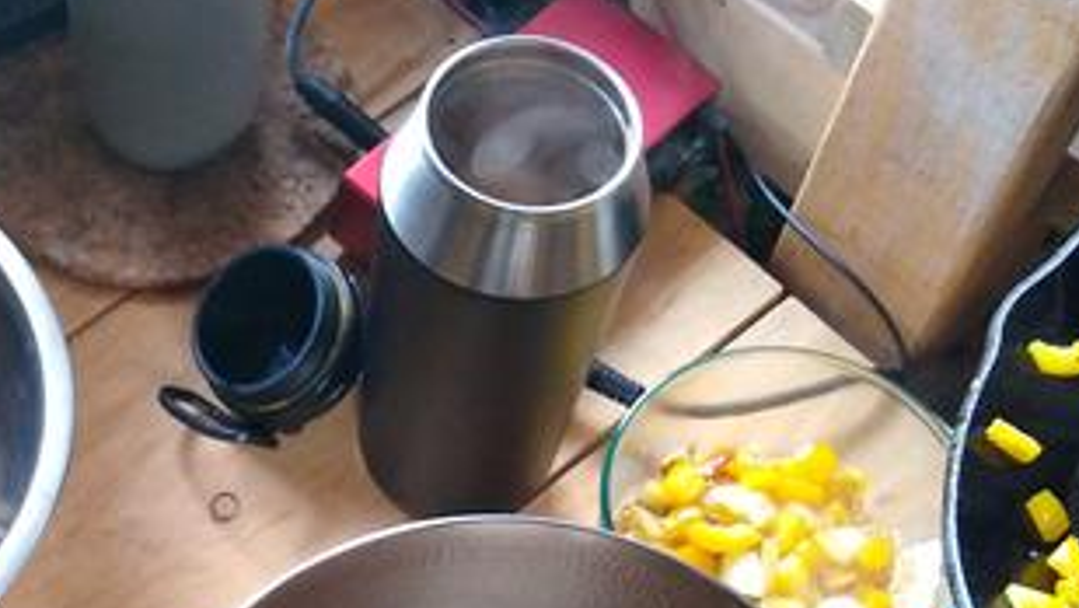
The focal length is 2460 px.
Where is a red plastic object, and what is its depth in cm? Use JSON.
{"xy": [581, 29], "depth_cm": 97.2}
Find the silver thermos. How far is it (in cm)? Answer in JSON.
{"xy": [497, 270], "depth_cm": 80.5}
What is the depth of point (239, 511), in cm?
93.8
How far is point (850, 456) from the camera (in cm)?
92.8
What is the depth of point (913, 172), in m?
0.914
